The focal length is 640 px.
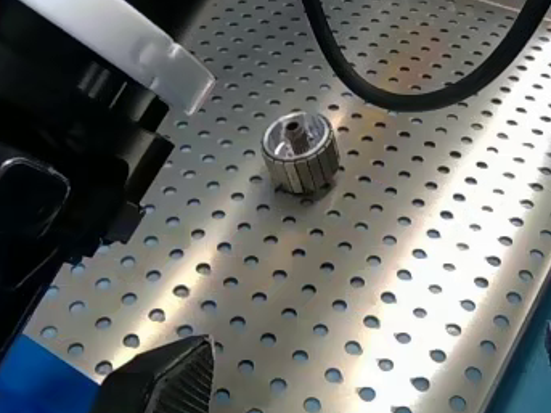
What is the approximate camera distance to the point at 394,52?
1.394 feet

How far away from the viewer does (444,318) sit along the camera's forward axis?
26.0cm

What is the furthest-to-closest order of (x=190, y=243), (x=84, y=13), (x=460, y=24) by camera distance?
1. (x=460, y=24)
2. (x=190, y=243)
3. (x=84, y=13)

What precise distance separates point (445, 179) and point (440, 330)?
3.82 inches

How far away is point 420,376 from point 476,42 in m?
0.267

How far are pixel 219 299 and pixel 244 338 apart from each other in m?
0.024

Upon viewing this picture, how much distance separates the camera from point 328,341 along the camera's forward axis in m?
0.256

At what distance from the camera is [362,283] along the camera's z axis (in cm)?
28.0

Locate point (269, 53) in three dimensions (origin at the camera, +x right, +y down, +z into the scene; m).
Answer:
(-0.003, -0.098, 0.422)

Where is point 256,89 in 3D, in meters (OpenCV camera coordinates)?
(-0.011, -0.070, 0.393)

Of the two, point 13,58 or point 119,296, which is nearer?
point 13,58

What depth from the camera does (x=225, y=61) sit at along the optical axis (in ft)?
1.368

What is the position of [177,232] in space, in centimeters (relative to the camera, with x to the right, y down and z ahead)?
(-4.6, 1.3, 30.7)

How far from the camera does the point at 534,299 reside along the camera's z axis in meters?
0.265

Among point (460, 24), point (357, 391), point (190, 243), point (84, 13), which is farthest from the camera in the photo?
point (460, 24)

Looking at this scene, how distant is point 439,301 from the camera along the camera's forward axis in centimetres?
26.8

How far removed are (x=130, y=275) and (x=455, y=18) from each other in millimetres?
301

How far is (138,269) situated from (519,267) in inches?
6.79

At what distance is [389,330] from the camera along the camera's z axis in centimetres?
25.8

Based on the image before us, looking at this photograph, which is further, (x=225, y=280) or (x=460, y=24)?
(x=460, y=24)

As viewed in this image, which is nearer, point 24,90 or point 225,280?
point 24,90

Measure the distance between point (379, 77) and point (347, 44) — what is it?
4.6 cm

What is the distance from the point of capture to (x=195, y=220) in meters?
0.312
